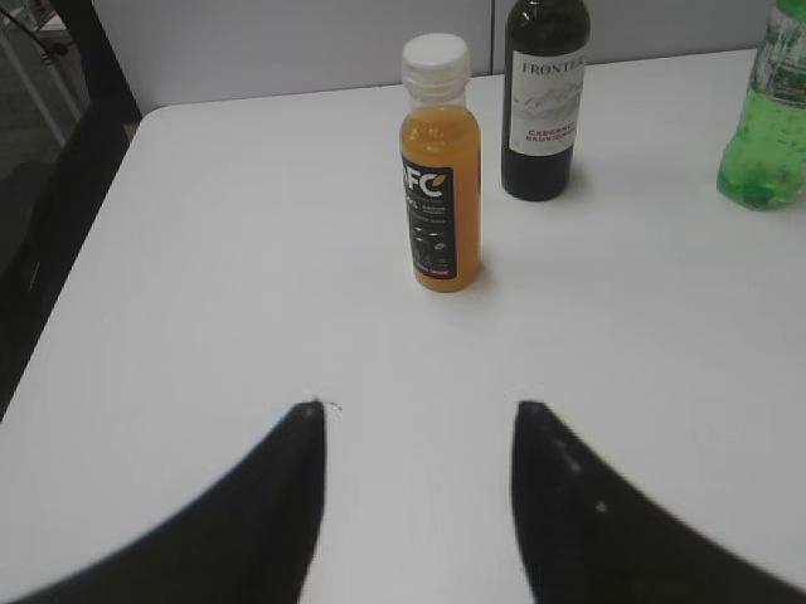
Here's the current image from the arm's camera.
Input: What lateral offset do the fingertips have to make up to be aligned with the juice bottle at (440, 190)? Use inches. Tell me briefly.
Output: 0.7 inches to the right, roughly.
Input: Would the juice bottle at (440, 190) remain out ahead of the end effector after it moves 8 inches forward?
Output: Yep
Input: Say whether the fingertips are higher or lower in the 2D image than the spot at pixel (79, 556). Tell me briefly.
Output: The fingertips are higher in the 2D image.
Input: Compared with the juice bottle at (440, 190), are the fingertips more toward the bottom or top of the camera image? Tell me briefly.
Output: The fingertips are nearer the bottom of the camera image than the juice bottle at (440, 190).
